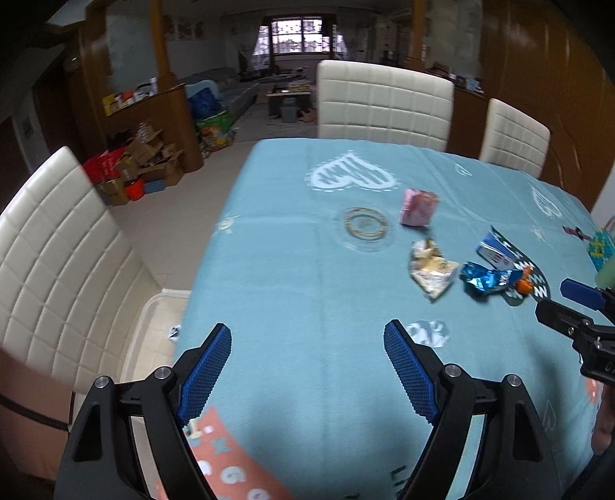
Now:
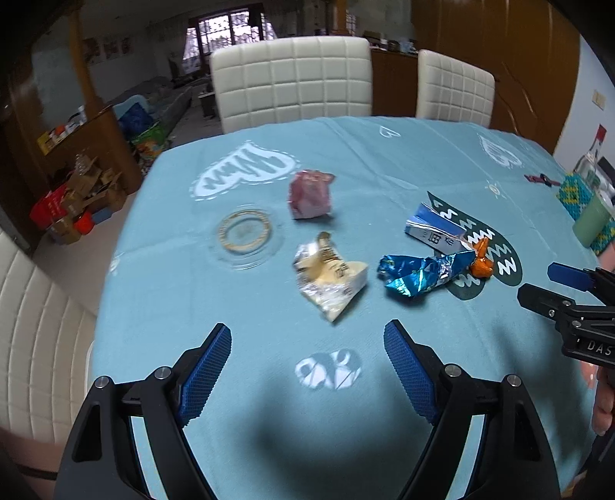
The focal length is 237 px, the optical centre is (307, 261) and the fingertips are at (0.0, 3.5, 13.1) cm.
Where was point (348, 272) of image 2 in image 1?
[448, 266]
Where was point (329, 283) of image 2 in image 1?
[433, 272]
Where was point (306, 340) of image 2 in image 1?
[414, 310]
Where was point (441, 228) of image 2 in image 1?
[502, 251]
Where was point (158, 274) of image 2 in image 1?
[283, 241]
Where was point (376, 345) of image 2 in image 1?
[457, 322]
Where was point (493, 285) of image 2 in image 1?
[530, 301]
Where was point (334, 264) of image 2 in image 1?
[438, 260]
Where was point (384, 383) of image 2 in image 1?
[462, 351]
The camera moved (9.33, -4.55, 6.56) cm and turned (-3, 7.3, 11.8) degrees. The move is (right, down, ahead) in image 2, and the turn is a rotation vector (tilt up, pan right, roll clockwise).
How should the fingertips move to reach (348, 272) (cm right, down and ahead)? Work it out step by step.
Match in image 1: (448, 266)
Lens distortion: too large to triangulate
Depth by eye ≈ 18.7 cm
Right of the camera = (x - centre x) × depth / focal length = (348 - 307) × 18.7 / 237 = 3.2 cm
Down from the camera = (y - centre y) × depth / focal length = (272 - 261) × 18.7 / 237 = 0.9 cm
From the fingertips = (right, down, depth) - fingertips = (3.2, 0.9, 18.7) - (0.0, 3.5, 13.1) = (3.2, -2.6, 5.6) cm
Between the fingers? no
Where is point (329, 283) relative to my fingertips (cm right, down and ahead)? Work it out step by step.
Match in image 1: (433, 272)
Lens distortion: too large to triangulate
Depth by eye ≈ 19.3 cm
Right of the camera = (x - centre x) × depth / focal length = (329 - 307) × 19.3 / 237 = 1.8 cm
Down from the camera = (y - centre y) × depth / focal length = (283 - 261) × 19.3 / 237 = 1.8 cm
From the fingertips = (right, down, depth) - fingertips = (1.8, 1.8, 19.3) - (0.0, 3.5, 13.1) = (1.8, -1.7, 6.2) cm
Between the fingers? no
